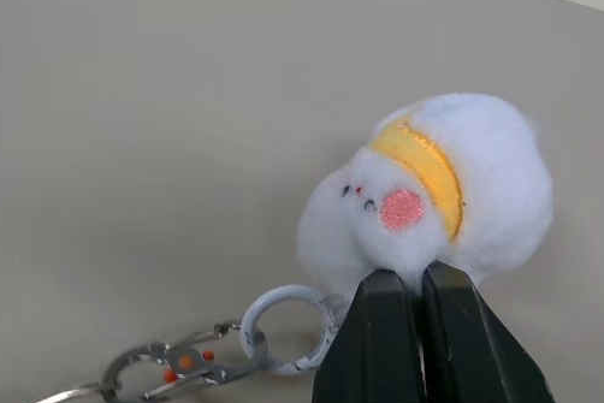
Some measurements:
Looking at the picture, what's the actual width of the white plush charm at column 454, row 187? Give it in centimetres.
5.6 centimetres
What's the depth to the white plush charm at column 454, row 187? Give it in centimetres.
9.8 centimetres
